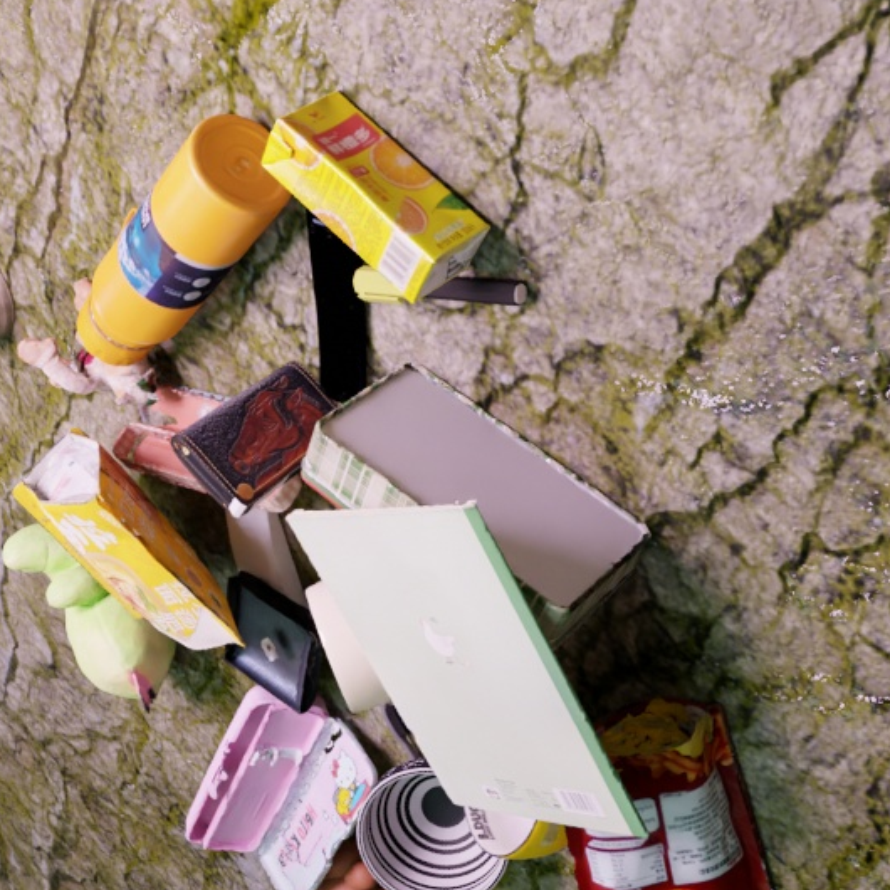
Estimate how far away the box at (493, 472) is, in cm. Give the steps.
Edges: (337, 408), (618, 584)
Actual size across the view ≈ 21.1 cm
Apparent size = √((618 − 337)² + (584 − 408)²) = 332 px
Focal length ≈ 1540 px
Depth = focal length × actual size / apparent size = 1540 × 21.1 / 332 = 97.9 cm
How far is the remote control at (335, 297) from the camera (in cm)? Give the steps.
Edges: (326, 227), (341, 402)
Actual size across the view ≈ 11.9 cm
Apparent size = √((341 − 326)² + (402 − 227)²) = 176 px
Depth = focal length × actual size / apparent size = 1540 × 11.9 / 176 = 104.1 cm
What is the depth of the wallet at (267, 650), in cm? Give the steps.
Edges: (238, 573), (304, 712)
Actual size across the view ≈ 12.5 cm
Apparent size = √((304 − 238)² + (712 − 573)²) = 154 px
Depth = focal length × actual size / apparent size = 1540 × 12.5 / 154 = 125.0 cm
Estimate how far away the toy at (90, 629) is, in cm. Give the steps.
Edges: (2, 544), (162, 684)
Actual size across the view ≈ 19.0 cm
Apparent size = √((162 − 2)² + (684 − 544)²) = 213 px
Depth = focal length × actual size / apparent size = 1540 × 19.0 / 213 = 137.4 cm
